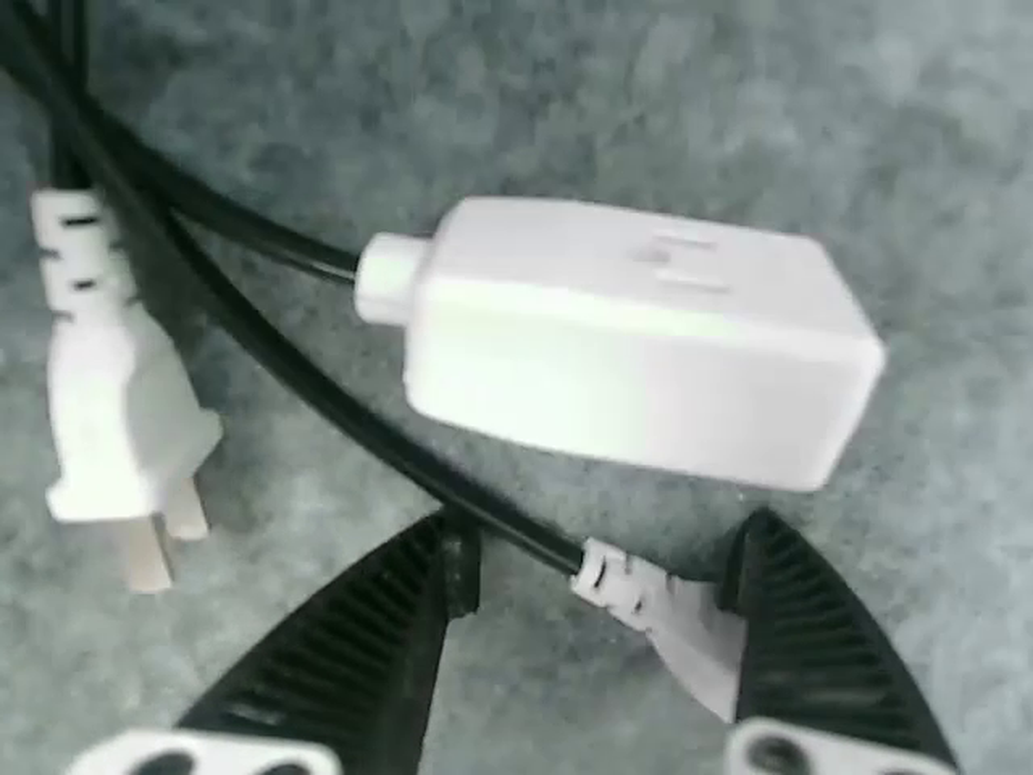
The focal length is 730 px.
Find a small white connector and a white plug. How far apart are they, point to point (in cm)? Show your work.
Small white connector: at (134, 436), depth ≈ 8.8 cm
White plug: at (622, 335), depth ≈ 7.2 cm
Offset across the image ≈ 5.8 cm
Depth offset = 8.8 − 7.2 = 1.6 cm
Distance = √(offset across the image² + depth offset²) = √(5.8² + 1.6²) = 6.0 cm
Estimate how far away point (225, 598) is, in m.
0.118
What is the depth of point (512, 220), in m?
0.085
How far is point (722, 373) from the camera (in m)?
0.074
